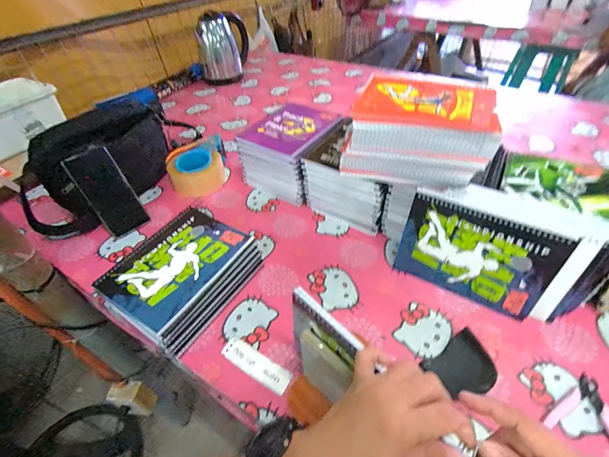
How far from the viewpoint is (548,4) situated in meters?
1.89

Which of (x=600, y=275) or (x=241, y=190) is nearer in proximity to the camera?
(x=600, y=275)

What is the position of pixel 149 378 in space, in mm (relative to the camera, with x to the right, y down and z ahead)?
(-408, 393, 812)

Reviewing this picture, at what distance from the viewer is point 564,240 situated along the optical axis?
38.2 centimetres

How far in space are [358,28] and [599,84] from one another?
5.164ft

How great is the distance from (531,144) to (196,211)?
2.768ft

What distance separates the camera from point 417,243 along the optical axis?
1.603 feet

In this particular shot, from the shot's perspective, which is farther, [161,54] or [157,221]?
[161,54]

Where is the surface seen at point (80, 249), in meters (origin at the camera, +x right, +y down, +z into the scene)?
(-0.431, 0.040, 0.594)

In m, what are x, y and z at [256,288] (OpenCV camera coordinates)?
(-0.080, 0.101, 0.517)

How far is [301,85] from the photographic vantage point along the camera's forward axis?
1.14 m

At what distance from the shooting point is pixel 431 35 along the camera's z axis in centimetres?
188.8

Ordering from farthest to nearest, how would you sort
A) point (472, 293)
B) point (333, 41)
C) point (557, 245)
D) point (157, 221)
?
point (333, 41) > point (157, 221) > point (472, 293) > point (557, 245)

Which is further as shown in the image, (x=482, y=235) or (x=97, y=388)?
(x=97, y=388)

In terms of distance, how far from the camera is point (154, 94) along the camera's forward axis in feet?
3.66

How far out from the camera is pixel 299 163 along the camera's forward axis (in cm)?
59.5

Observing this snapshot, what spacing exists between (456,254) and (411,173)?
0.14 meters

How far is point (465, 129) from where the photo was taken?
1.364 ft

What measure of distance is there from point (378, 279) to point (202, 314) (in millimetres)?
285

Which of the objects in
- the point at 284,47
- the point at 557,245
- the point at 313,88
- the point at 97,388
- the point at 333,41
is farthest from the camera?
the point at 333,41

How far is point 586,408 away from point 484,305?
15.6 centimetres

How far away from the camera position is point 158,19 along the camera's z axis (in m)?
1.19

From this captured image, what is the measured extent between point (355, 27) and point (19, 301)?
253.4cm
